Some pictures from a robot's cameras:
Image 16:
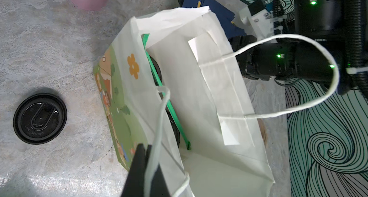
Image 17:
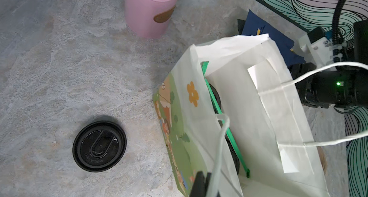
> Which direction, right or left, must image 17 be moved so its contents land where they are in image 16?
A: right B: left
B
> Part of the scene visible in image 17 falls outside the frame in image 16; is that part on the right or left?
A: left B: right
A
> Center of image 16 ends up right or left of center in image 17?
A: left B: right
B
